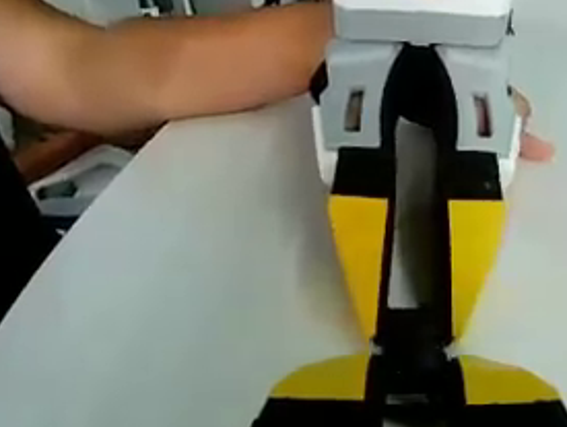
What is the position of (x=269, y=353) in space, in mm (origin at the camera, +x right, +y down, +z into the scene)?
(-7, 49, 148)

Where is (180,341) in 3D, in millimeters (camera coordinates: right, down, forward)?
(-41, 48, 157)

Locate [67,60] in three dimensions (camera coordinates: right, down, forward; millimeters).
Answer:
(-193, -117, 321)

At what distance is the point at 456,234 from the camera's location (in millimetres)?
141

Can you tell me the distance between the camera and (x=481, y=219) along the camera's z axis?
0.141 metres

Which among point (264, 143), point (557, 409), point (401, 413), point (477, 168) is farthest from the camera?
point (264, 143)

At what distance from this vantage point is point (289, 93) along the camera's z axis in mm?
330

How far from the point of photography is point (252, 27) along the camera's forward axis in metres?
0.302

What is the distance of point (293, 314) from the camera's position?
0.162 m

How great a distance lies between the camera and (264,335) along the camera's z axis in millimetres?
155

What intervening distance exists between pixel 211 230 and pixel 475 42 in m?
0.152

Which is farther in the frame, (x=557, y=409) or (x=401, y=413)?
(x=401, y=413)

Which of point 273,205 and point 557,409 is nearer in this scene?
point 557,409

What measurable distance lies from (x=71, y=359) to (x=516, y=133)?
0.668 ft

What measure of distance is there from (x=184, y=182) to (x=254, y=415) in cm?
16.1

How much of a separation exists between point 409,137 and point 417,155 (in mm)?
25

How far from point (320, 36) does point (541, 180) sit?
0.183 m

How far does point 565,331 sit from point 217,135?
257mm

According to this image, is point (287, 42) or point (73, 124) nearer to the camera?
point (287, 42)

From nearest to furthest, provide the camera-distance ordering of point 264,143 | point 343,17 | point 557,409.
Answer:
1. point 557,409
2. point 343,17
3. point 264,143

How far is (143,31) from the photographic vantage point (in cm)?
32.0

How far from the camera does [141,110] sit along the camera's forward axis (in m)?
0.335

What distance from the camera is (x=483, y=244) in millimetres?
138
